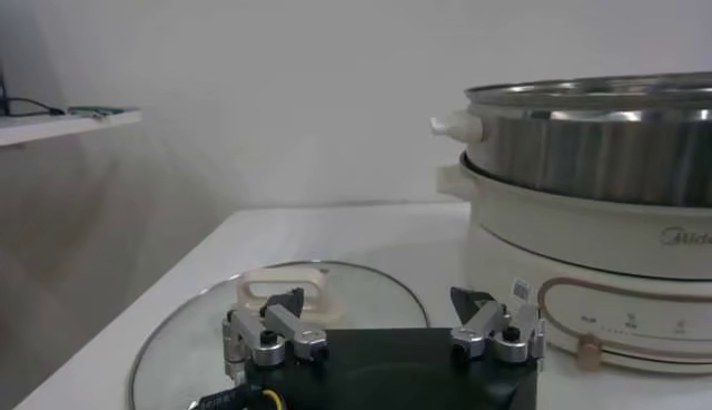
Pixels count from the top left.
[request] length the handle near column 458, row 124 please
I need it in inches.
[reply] 1.8
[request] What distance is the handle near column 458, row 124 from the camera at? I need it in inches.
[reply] 13.5
